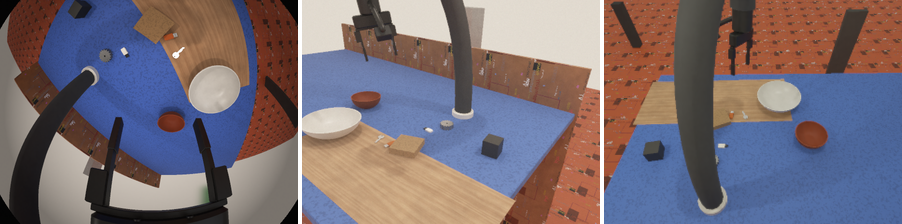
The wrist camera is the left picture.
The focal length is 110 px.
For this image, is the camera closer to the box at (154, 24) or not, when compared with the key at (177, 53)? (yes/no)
yes
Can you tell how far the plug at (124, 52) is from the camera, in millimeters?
312 mm
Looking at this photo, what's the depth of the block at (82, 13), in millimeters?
194 mm
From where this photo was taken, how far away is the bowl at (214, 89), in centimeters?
34.3 cm
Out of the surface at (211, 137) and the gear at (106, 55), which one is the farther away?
the surface at (211, 137)
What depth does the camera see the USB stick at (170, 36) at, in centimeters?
25.0 cm
